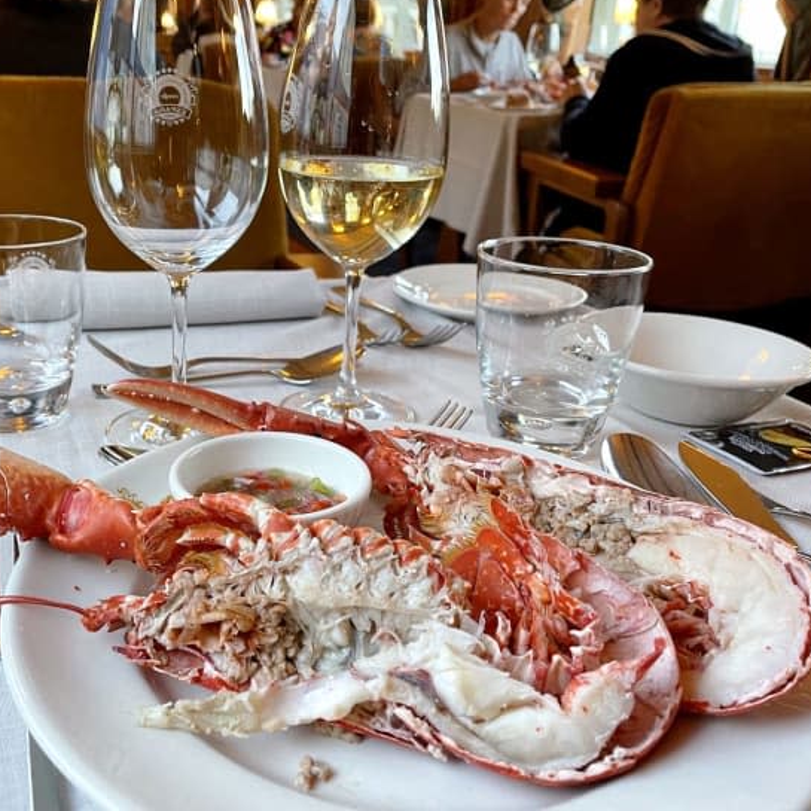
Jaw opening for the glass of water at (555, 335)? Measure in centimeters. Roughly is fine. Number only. 8
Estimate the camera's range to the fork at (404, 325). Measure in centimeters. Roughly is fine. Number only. 76
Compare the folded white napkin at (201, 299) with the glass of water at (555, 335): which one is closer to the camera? glass of water
